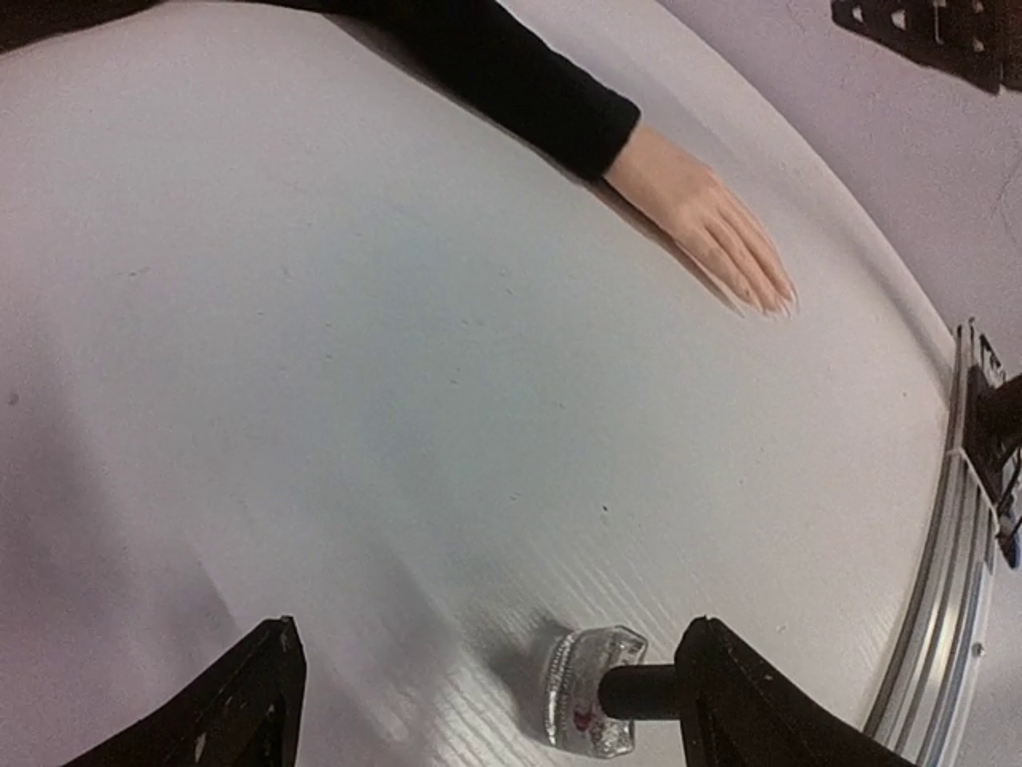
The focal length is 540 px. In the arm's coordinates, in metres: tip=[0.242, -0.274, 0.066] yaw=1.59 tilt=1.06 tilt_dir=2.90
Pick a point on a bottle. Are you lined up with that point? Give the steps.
Bottle: at (594, 687)
Going straight down, the gripper lands at: (404, 656)
Gap right in the image ≈ 0.049 m
Gap up in the image ≈ -0.010 m
Image right, in the arm's axes = (cos(yaw), sin(yaw)) = (cos(1.59), sin(1.59)) = (-0.019, 1.000)
Image up, in the arm's axes = (-sin(yaw), cos(yaw)) = (-1.000, -0.019)
Move = gap right · image right + gap up · image up = 0.049 · (-0.019, 1.000) + (-0.010) · (-1.000, -0.019) = (0.009, 0.049) m
Target = tip + move = (0.242, -0.274) + (0.009, 0.049) = (0.251, -0.225) m
Length of the move = √(0.009² + 0.049²) = 0.050 m
Lined up (within 0.02 m)? 0.050 ≥ 0.02, so no
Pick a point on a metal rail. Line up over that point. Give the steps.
Metal rail: at (941, 561)
Going straight down, the gripper lands at: (404, 656)
Gap right in the image ≈ 0.354 m
Gap up in the image ≈ 0.028 m
Image right, in the arm's axes = (cos(yaw), sin(yaw)) = (cos(1.59), sin(1.59)) = (-0.019, 1.000)
Image up, in the arm's axes = (-sin(yaw), cos(yaw)) = (-1.000, -0.019)
Move = gap right · image right + gap up · image up = 0.354 · (-0.019, 1.000) + 0.028 · (-1.000, -0.019) = (-0.035, 0.353) m
Target = tip + move = (0.242, -0.274) + (-0.035, 0.353) = (0.207, 0.079) m
Length of the move = √((-0.035)² + 0.353²) = 0.355 m
Lined up to begin with (within 0.02 m)? 0.355 ≥ 0.02, so no
